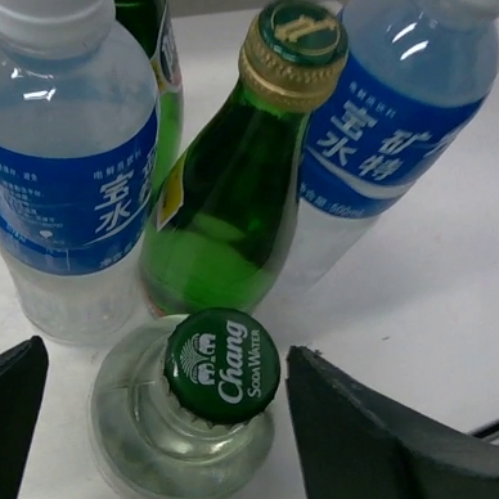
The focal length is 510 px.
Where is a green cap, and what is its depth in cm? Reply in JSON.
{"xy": [221, 359], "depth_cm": 11.3}
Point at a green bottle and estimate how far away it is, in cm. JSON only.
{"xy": [232, 202], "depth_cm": 17.9}
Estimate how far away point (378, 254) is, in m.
0.333
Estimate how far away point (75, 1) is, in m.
0.108
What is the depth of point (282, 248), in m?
0.206
